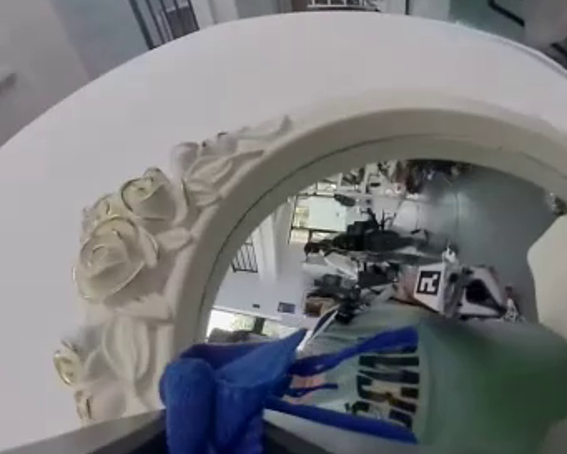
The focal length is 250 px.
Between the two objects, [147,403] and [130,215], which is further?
[130,215]

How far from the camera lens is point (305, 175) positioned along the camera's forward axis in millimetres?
246

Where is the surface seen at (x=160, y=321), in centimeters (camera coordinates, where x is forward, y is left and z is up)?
(10.8, 6.0, -4.7)

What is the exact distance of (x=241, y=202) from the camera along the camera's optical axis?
0.637 ft

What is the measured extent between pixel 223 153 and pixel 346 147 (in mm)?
127

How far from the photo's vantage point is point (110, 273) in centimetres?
10.7

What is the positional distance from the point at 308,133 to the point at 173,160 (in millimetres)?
117

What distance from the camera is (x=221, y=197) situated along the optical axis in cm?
17.4

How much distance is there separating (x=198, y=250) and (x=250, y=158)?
87mm

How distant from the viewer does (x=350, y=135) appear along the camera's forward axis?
25.2 centimetres

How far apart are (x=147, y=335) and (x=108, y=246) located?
0.055 m

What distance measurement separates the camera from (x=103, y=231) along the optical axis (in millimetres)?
122

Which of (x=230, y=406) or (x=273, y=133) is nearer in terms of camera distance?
(x=230, y=406)

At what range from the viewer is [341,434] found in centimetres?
7.1

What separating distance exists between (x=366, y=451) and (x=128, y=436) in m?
0.077

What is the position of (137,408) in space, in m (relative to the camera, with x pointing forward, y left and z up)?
(0.077, 0.060, -0.078)

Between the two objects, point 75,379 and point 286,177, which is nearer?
point 75,379

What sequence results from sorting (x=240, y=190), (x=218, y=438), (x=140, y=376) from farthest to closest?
1. (x=240, y=190)
2. (x=140, y=376)
3. (x=218, y=438)

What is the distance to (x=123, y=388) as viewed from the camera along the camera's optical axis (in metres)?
0.080

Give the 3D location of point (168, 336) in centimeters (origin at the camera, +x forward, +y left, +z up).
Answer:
(10.6, 5.5, -5.3)

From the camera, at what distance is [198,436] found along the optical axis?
0.061 m

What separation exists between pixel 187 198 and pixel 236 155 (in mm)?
58

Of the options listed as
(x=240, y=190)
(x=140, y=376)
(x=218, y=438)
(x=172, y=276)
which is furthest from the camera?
(x=240, y=190)
